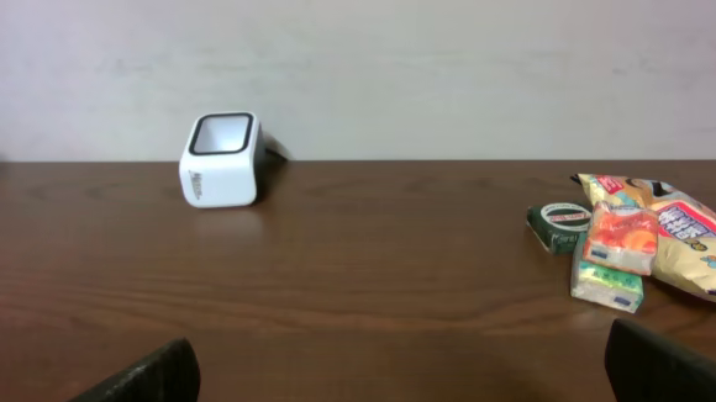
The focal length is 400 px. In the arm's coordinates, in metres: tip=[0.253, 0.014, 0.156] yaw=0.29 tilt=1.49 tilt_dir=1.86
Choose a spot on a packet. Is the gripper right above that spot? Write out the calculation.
Packet: at (605, 285)
Spot straight below the gripper: below the picture
Offset right in the picture ~ 0.175 m
Offset up in the picture ~ 0.198 m
Picture right, in the arm's axes = (cos(yaw), sin(yaw)) = (cos(0.29), sin(0.29)) = (0.958, 0.286)
Picture up, in the arm's axes = (-sin(yaw), cos(yaw)) = (-0.286, 0.958)
Move = offset right * picture right + offset up * picture up = 0.175 * (0.958, 0.286) + 0.198 * (-0.286, 0.958) = (0.111, 0.240) m
Goal = tip + move = (0.253, 0.014) + (0.111, 0.240) = (0.364, 0.254) m
Distance to move = sqrt(0.111**2 + 0.240**2) = 0.264 m
Lined up (within 0.02 m)? 0.264 >= 0.02, so no
